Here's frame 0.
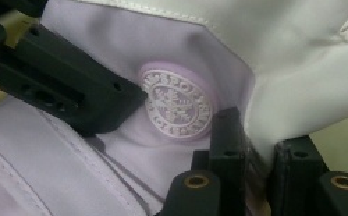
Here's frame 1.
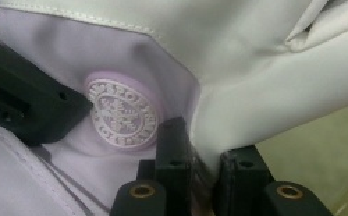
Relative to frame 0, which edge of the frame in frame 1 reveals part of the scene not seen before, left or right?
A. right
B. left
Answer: A
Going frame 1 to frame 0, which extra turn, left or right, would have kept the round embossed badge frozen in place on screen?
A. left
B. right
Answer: B
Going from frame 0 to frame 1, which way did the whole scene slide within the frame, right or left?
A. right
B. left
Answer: B
